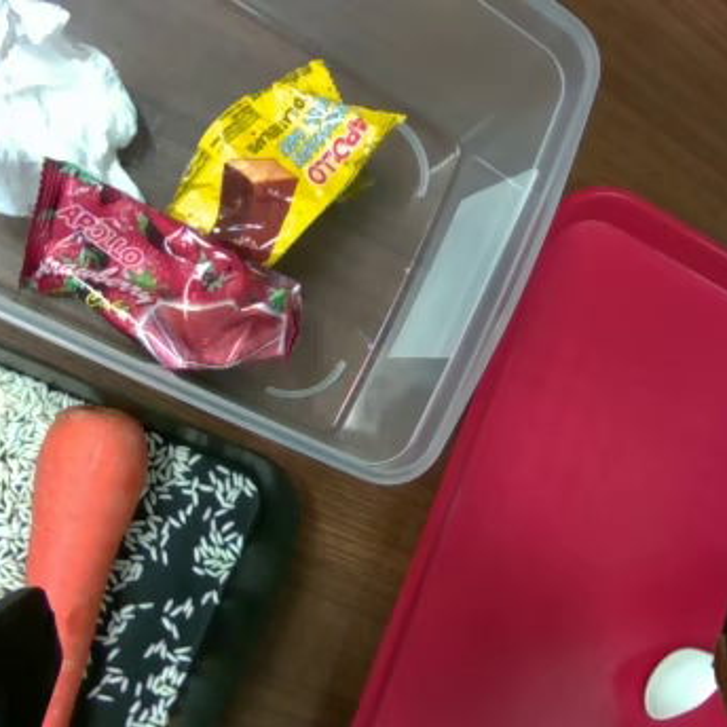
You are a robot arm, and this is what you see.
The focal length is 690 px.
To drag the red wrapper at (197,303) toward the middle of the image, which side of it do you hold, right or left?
Right.
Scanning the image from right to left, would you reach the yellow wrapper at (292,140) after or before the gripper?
After.
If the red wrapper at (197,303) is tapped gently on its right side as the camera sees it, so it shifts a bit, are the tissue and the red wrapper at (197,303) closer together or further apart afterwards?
Closer together.
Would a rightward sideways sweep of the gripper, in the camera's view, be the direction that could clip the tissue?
No.
